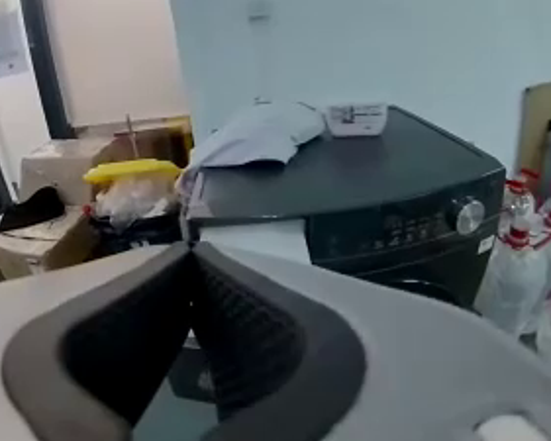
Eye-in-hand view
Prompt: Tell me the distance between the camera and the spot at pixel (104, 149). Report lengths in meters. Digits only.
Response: 1.228

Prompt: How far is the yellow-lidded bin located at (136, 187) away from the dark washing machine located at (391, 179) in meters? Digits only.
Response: 0.866

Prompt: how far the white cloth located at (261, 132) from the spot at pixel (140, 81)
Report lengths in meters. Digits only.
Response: 1.154

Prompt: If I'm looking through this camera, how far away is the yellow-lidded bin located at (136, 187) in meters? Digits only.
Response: 1.031

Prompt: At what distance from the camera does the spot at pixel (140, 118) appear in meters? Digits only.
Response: 1.494

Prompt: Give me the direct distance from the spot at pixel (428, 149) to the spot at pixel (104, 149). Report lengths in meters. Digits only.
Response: 1.289

